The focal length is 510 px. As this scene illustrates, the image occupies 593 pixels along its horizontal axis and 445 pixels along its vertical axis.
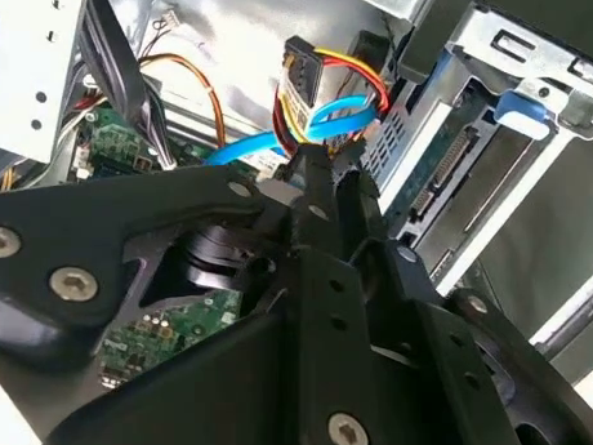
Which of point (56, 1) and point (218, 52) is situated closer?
point (56, 1)

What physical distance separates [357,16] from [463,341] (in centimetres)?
24.6

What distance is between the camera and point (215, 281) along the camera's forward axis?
0.362 feet

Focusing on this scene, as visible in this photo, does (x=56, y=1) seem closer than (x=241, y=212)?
No

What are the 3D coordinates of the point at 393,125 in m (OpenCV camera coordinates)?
(0.041, -0.041, 0.214)

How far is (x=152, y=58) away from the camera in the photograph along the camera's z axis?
0.286 m

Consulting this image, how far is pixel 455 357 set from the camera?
0.289ft

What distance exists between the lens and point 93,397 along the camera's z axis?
0.067 metres

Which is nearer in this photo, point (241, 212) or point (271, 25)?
point (241, 212)

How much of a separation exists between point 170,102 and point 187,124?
0.017 metres

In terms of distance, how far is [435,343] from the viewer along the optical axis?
0.295 ft

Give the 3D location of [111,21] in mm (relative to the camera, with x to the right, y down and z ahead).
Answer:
(-66, -71, 179)

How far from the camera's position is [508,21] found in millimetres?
135

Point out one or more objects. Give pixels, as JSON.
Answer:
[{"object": "flat light blue cable", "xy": [329, 118]}]

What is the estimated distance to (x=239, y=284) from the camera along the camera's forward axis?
112 millimetres

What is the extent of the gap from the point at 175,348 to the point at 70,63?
31.5 centimetres

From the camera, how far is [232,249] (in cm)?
11.2

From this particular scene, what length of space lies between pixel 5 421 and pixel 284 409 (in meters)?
0.034
